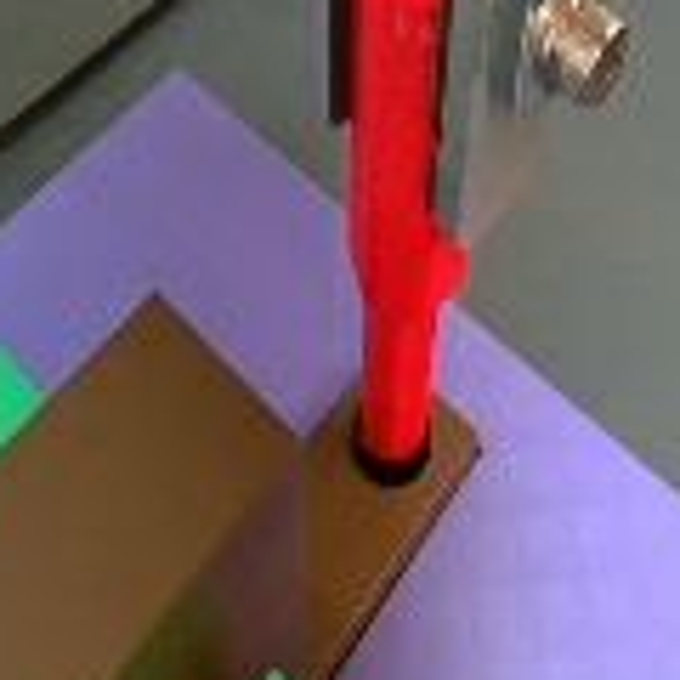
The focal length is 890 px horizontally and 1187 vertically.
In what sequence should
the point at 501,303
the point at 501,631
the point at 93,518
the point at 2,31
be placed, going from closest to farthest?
the point at 93,518, the point at 501,631, the point at 501,303, the point at 2,31

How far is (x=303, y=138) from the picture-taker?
1.117 ft

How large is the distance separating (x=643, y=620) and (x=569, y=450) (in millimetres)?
35

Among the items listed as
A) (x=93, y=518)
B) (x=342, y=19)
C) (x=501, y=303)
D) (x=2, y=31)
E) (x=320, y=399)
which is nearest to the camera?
(x=93, y=518)

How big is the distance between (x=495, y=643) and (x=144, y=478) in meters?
0.10

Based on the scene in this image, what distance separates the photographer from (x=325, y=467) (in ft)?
0.66

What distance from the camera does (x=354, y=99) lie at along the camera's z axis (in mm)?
144

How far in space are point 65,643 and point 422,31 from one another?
7.8 centimetres

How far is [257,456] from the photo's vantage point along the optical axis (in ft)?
0.40

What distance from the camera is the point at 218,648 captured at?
13.0cm

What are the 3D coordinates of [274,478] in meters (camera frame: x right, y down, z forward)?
(-0.009, 0.014, 0.122)

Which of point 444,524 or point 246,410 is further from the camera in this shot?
point 444,524

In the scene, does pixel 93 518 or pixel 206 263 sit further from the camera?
pixel 206 263

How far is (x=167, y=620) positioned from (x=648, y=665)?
0.12 m

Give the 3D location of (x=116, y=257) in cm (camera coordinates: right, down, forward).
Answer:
(-6.0, -1.7, 24.1)

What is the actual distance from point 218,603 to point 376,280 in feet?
0.19

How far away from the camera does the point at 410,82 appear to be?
5.12 inches

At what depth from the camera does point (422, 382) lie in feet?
0.60

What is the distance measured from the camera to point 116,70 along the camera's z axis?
0.36 m

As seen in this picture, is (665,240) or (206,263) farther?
(665,240)

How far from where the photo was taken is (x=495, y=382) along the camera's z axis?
0.22m

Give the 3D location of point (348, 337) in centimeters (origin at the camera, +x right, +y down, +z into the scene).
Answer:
(0.2, -0.1, 23.0)
